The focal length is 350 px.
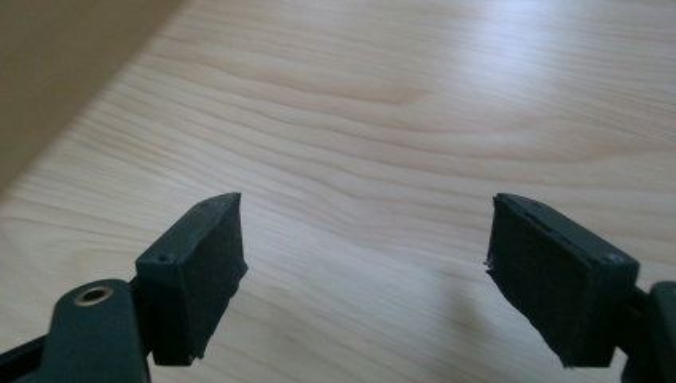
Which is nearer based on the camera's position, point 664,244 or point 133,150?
point 664,244

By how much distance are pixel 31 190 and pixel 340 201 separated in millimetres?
142

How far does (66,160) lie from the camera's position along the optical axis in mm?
165

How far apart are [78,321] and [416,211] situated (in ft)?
0.35

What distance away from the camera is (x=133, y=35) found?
0.20m

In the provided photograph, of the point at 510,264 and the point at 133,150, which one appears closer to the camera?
the point at 510,264

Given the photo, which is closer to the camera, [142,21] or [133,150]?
[133,150]

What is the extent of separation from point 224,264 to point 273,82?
0.12 metres

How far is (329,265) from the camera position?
127 mm

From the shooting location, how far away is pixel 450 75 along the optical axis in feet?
0.56

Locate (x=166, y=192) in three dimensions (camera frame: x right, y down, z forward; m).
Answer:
(-0.074, 0.000, 0.150)

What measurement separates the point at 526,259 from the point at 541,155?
0.08m

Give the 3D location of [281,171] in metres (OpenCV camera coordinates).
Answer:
(-0.024, -0.008, 0.150)

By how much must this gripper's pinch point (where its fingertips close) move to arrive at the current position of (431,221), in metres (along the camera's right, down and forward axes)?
(0.027, 0.005, 0.019)

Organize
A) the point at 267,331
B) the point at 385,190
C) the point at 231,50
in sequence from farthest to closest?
the point at 231,50 > the point at 385,190 > the point at 267,331

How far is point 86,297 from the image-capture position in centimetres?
6.1

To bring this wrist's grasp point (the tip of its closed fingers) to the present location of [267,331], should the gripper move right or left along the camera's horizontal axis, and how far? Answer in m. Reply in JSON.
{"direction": "left", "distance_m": 0.033}

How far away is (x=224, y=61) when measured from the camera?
0.19 metres

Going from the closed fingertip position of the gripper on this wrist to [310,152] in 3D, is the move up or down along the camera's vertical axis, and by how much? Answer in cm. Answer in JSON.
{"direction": "up", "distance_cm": 2.4}

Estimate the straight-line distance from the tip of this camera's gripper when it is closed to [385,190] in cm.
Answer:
3.1

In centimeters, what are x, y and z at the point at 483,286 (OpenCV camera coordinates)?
(5.0, 3.3, 11.8)

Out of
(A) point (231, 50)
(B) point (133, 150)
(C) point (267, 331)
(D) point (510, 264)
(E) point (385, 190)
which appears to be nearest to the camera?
(D) point (510, 264)

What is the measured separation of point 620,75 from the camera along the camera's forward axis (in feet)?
0.52

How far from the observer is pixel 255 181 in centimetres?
14.9

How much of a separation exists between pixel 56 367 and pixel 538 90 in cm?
18.7

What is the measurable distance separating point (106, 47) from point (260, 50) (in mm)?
86

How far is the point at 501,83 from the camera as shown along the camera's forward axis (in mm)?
164
